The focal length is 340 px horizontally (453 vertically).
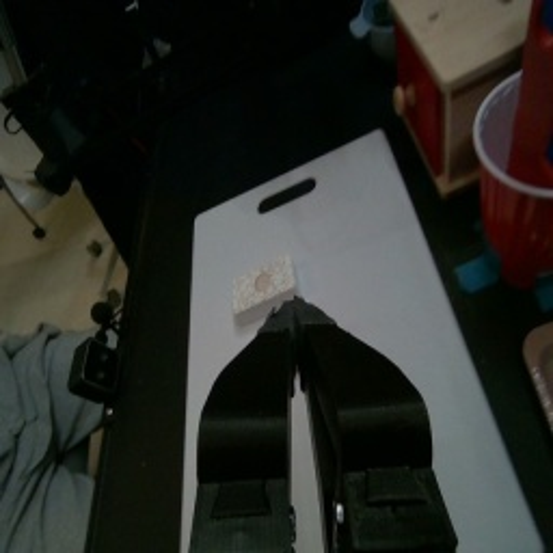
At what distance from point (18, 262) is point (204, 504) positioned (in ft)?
9.017

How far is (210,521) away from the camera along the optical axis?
0.066 metres

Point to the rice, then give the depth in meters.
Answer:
(264, 281), 0.377 meters

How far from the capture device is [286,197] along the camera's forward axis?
18.20 inches

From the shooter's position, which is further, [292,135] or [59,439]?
[59,439]

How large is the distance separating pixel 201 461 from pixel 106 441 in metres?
0.384

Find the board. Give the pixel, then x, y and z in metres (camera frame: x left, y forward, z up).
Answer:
(357,238), at (-0.092, 0.383, 0.033)

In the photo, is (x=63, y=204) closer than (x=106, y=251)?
No

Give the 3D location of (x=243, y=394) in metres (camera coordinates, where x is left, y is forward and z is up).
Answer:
(0.008, 0.080, -0.021)

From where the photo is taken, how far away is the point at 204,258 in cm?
47.0

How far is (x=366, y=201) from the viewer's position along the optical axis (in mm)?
405

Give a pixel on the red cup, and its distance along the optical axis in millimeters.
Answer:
(513,223), 244 millimeters

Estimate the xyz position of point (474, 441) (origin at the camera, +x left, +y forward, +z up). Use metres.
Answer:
(-0.149, 0.253, -0.093)

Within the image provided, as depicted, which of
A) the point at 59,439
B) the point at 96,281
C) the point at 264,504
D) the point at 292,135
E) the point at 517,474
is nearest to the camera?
the point at 264,504

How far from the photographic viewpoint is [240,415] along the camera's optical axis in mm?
73

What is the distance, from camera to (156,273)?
0.498m

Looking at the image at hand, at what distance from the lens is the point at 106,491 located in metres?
0.359

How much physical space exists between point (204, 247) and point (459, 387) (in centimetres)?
34.0

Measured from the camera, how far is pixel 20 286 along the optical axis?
6.777 ft

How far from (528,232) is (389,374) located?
0.225 m
